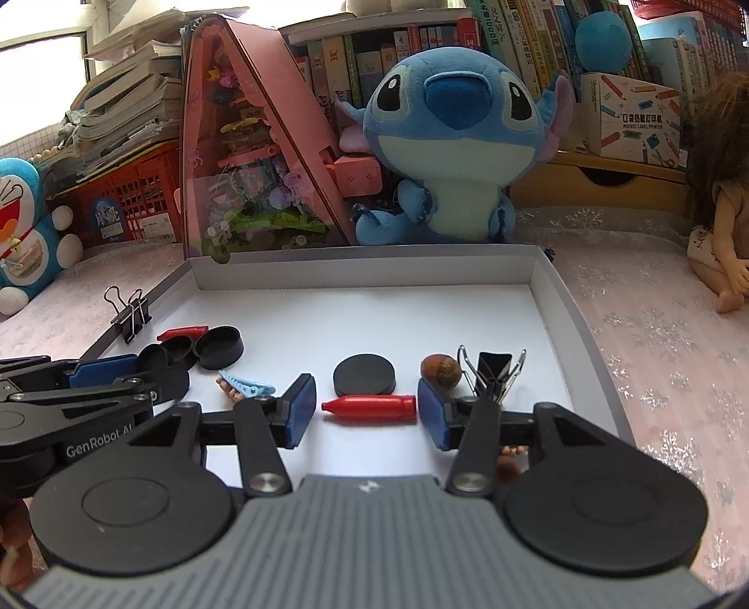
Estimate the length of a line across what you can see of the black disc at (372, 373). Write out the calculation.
True size ~ 3.3 cm
Edges: (332, 375), (395, 373)
Apparent size = sqrt((395 - 332)**2 + (375 - 373)**2) = 63 px
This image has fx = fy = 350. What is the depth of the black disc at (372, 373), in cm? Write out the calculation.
Depth = focal length * true size / apparent size = 350 * 3.3 / 63 = 18.3 cm
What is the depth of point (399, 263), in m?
0.256
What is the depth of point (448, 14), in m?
0.267
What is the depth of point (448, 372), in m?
0.169
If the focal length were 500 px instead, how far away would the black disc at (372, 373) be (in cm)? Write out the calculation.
Depth = focal length * true size / apparent size = 500 * 3.3 / 63 = 26.2 cm
